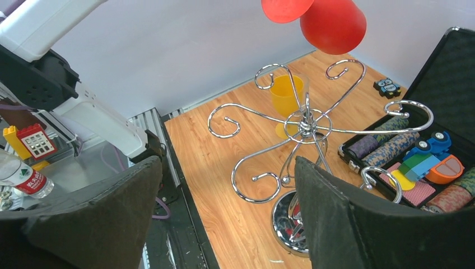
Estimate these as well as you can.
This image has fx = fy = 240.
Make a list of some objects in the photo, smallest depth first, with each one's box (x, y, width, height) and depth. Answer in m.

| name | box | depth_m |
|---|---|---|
| poker chip stack | [426, 168, 49, 45] | 0.462 |
| orange toy block | [425, 155, 39, 29] | 0.485 |
| green and blue block | [398, 154, 43, 28] | 0.495 |
| blue toy car | [403, 131, 48, 30] | 0.509 |
| black open case | [338, 27, 137, 181] | 0.544 |
| poker chip stack | [362, 132, 58, 35] | 0.557 |
| poker chip stack | [348, 117, 61, 42] | 0.576 |
| yellow plastic goblet | [270, 74, 38, 65] | 0.578 |
| plastic bottle | [0, 150, 54, 49] | 0.641 |
| red toy brick | [17, 123, 40, 37] | 0.745 |

